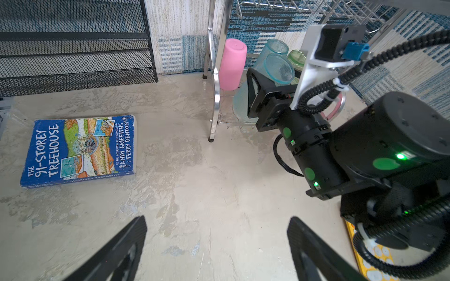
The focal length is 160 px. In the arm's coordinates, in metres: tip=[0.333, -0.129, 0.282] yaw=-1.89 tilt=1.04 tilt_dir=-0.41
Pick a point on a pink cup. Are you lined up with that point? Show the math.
Pink cup: pixel (235, 51)
Going straight down, the gripper lands at: (193, 238)
Offset right in the image ≈ 0.066 m
Offset up in the image ≈ 0.351 m
Image right, in the arm's axes = (cos(yaw), sin(yaw)) = (cos(-1.89), sin(-1.89)) = (-0.314, -0.949)
Image up, in the arm's axes = (-sin(yaw), cos(yaw)) = (0.949, -0.314)
Move = offset right × image right + offset up × image up = 0.066 × (-0.314, -0.949) + 0.351 × (0.949, -0.314) = (0.312, -0.173) m
Goal = tip + move = (0.333, -0.129) + (0.312, -0.173) = (0.645, -0.302) m
Length of the move = √(0.312² + (-0.173)²) = 0.357 m
Lined up (within 0.02 m)? 0.357 ≥ 0.02, so no
